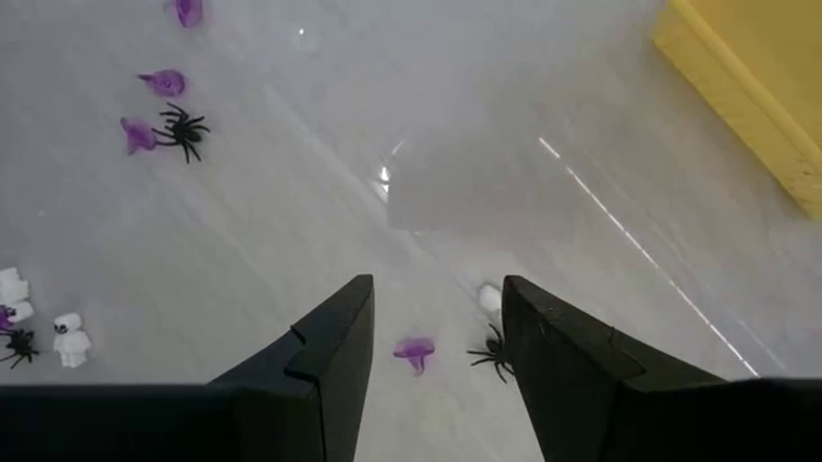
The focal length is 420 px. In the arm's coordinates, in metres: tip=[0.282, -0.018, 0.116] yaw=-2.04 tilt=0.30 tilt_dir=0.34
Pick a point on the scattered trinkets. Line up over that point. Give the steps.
Scattered trinkets: at (192, 132)
Where the gripper would land: (479, 231)
Offset right in the picture ≈ -0.164 m
Offset up in the picture ≈ 0.052 m
Picture right, in the arm's axes = (cos(yaw), sin(yaw)) = (cos(-2.04), sin(-2.04)) = (-0.452, -0.892)
Picture up, in the arm's axes = (-sin(yaw), cos(yaw)) = (0.892, -0.452)
Move = offset right × picture right + offset up × picture up = -0.164 × (-0.452, -0.892) + 0.052 × (0.892, -0.452) = (0.121, 0.123) m
Goal = tip + move = (0.282, -0.018) + (0.121, 0.123) = (0.403, 0.105) m
Length of the move = √(0.121² + 0.123²) = 0.173 m
Lined up already (within 0.02 m)? 0.173 ≥ 0.02, so no
